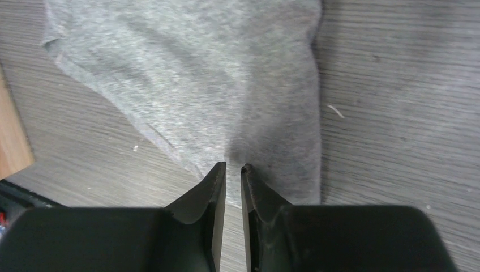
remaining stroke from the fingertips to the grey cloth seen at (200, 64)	3.7 centimeters
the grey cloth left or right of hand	left
